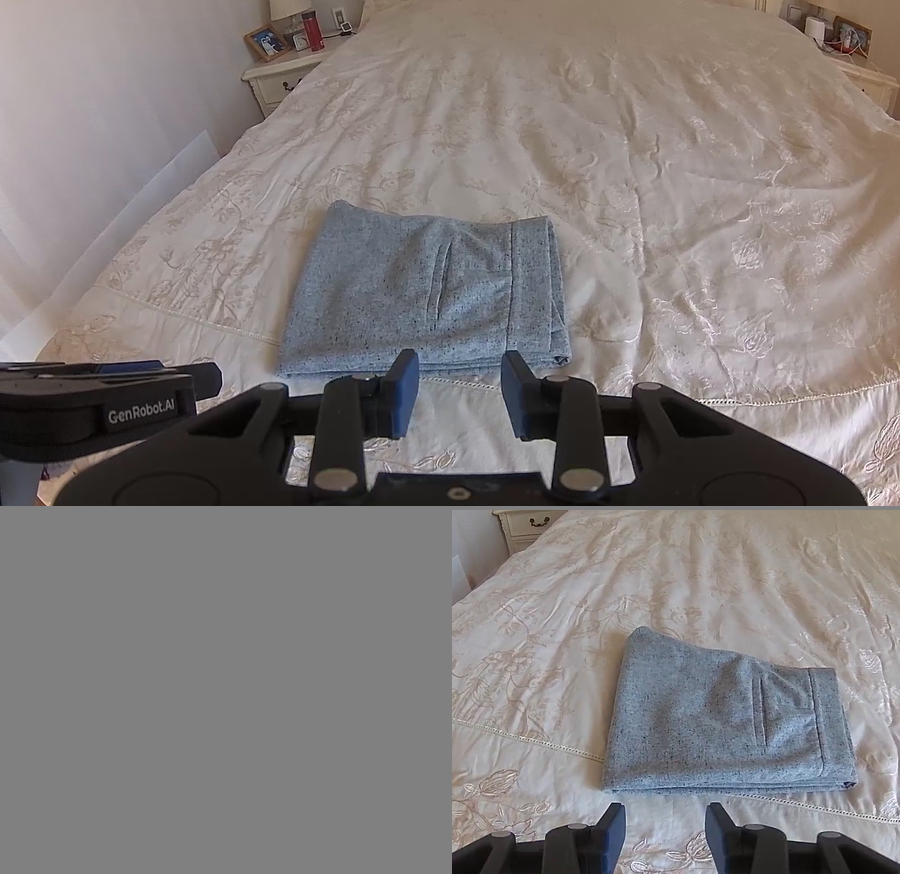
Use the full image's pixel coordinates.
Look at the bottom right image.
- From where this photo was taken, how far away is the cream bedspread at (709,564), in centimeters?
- That's 77.3 cm.
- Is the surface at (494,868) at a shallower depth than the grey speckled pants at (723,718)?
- yes
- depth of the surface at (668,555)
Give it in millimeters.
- 810 mm, roughly.
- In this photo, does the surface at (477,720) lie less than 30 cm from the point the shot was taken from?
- no
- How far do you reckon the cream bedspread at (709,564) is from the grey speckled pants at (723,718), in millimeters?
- About 481 mm.
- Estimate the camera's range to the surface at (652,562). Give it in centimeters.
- Estimated at 78.0 cm.
